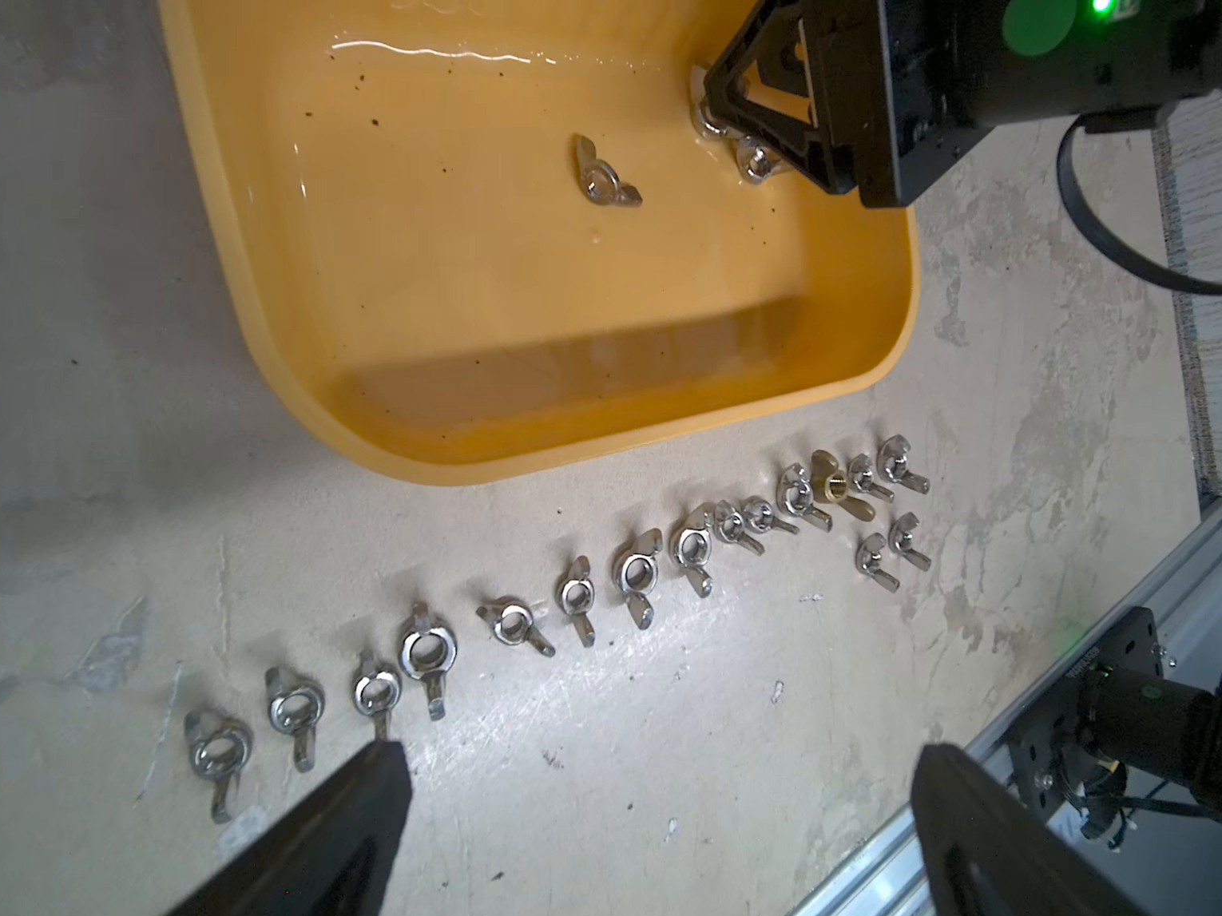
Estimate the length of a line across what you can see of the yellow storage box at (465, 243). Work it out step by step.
Real span ≈ 24.4 cm
Opposite edges: (216, 243), (919, 243)
Apparent span = 919 - 216 = 703 px
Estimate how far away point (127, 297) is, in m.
0.166
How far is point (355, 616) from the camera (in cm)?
19.3
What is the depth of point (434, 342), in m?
0.203
